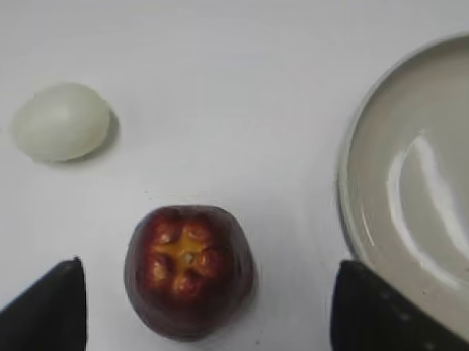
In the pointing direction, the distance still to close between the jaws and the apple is 3.8 inches.
